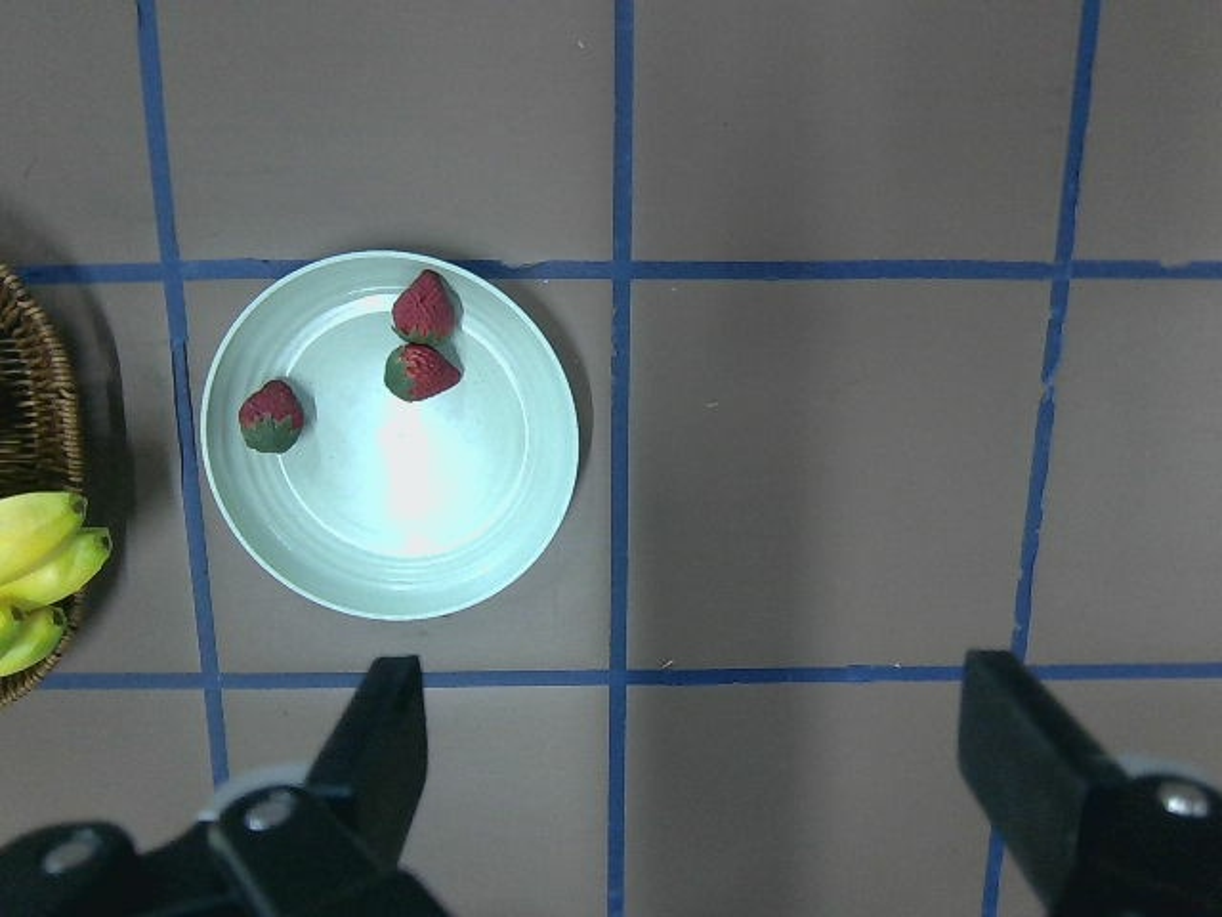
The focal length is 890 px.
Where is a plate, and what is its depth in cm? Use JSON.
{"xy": [461, 537], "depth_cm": 49.8}
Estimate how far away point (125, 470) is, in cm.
49.3
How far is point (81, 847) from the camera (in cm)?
9.2
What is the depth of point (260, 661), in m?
0.519
